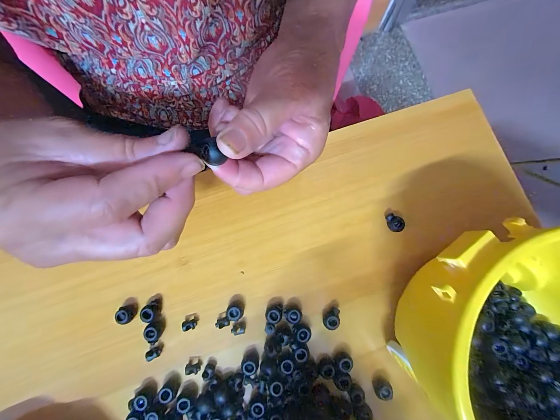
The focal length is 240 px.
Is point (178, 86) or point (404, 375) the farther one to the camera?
point (178, 86)

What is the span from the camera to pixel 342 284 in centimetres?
23.6

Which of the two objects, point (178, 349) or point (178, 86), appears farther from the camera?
point (178, 86)

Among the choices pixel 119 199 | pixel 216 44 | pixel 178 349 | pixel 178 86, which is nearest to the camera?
pixel 119 199

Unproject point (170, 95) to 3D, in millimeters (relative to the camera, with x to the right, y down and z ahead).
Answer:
(-129, -134, 280)

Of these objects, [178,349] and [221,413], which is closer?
[221,413]

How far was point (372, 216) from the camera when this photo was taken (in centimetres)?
25.0

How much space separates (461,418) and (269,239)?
0.17 m

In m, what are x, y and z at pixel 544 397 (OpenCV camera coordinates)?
(0.226, 0.160, 0.203)

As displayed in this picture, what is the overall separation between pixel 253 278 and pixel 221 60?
0.776 ft

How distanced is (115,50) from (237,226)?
0.21 meters

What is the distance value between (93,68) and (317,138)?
289mm

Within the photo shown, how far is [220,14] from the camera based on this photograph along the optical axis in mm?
219

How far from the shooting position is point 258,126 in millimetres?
140

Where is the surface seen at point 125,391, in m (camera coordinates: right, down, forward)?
(-0.138, 0.162, 0.212)

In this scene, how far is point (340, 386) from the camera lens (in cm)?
21.2

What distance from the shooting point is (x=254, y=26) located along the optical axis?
23.6 centimetres

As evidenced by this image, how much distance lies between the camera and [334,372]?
0.704ft

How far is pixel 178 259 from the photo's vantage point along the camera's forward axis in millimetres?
234

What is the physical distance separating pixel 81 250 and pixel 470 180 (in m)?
0.35

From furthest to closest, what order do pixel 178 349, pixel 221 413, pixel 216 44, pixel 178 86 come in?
pixel 178 86 > pixel 216 44 > pixel 178 349 > pixel 221 413

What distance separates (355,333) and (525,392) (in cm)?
14.2

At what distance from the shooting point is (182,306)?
0.23 metres
